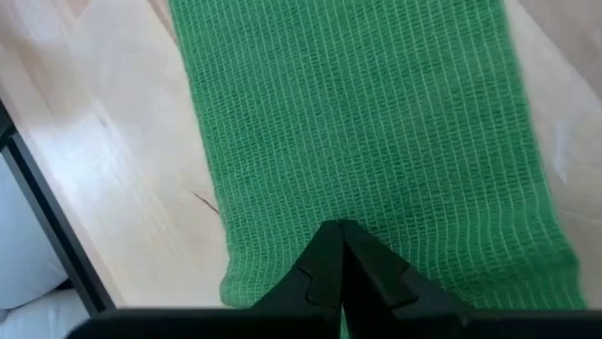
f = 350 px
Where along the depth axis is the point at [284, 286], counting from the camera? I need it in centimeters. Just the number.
6.3

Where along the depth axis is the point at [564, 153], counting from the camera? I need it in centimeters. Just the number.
8.5

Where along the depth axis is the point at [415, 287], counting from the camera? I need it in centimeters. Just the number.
6.1

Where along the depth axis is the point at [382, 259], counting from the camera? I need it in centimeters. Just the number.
7.4

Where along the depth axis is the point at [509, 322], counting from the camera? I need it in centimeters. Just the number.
3.3

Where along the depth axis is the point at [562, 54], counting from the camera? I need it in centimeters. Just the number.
8.1

